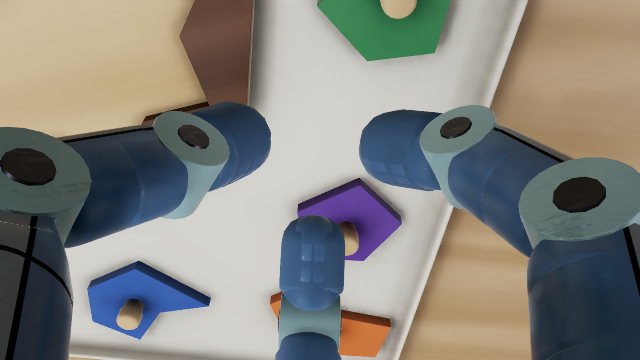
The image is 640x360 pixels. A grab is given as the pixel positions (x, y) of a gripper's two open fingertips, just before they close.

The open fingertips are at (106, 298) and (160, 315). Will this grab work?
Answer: Yes

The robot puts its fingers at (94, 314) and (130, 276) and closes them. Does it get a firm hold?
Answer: No

